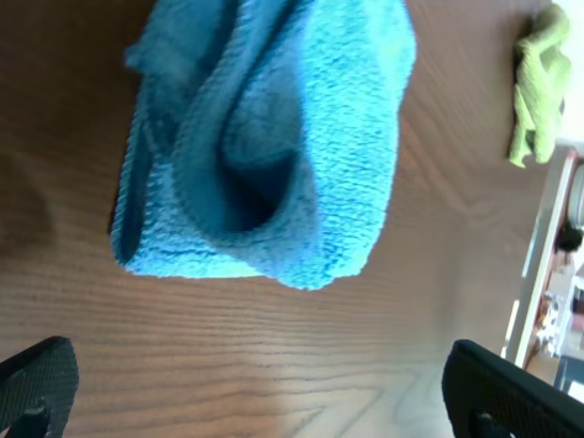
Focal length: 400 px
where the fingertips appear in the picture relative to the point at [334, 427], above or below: Above
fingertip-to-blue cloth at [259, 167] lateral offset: Right: 2 millimetres
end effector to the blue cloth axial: 41 millimetres
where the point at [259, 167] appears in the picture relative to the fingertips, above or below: Above
